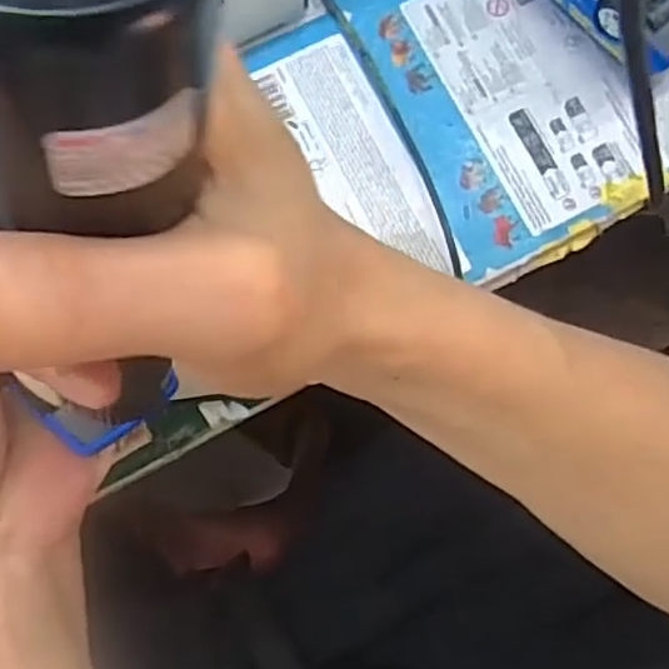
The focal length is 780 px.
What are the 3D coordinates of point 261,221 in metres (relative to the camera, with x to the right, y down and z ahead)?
(-0.013, -0.021, 0.142)

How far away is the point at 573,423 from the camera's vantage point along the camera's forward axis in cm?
24.7

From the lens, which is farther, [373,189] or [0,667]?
[373,189]

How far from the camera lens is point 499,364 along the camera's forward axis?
8.53 inches

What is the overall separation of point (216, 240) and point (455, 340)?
0.312 feet

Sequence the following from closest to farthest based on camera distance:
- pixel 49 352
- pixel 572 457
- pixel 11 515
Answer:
1. pixel 49 352
2. pixel 572 457
3. pixel 11 515

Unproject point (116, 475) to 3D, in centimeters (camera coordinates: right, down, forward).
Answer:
(-9.2, 5.9, 34.1)

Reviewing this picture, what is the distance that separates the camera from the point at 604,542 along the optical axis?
29.1cm

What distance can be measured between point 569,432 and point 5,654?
0.690ft

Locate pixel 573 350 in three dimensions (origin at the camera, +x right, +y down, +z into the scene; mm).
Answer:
(72, 4, 237)

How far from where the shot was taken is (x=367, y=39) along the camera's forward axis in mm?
375

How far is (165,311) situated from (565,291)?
2.493ft

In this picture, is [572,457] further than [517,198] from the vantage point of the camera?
No

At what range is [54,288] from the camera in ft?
0.379

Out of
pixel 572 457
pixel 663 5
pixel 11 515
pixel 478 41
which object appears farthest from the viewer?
pixel 478 41

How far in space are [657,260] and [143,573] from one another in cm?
49.3

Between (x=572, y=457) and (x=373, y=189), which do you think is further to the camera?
(x=373, y=189)

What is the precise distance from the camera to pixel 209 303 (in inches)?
5.08

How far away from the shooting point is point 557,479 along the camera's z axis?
26.7 centimetres

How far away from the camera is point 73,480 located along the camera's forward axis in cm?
30.2

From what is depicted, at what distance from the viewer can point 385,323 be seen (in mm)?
196

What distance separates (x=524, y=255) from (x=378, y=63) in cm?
11.7

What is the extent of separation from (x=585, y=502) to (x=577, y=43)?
0.226 m
